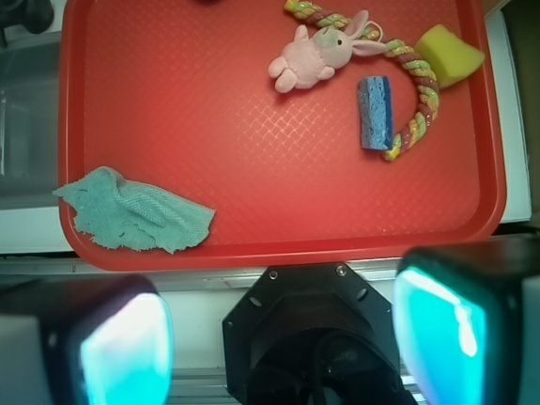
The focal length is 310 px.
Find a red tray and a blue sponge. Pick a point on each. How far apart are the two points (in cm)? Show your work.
Red tray: pixel (281, 198), depth ≈ 28.8 cm
Blue sponge: pixel (376, 112), depth ≈ 26.7 cm
Gap across the image ≈ 11.2 cm
Depth gap = 28.8 - 26.7 = 2.1 cm
Straight-line distance = √(gap across the image² + depth gap²) = √(11.2² + 2.1²) = 11.4 cm
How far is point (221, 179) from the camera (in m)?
0.289
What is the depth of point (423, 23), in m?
0.296
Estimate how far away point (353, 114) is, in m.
0.292
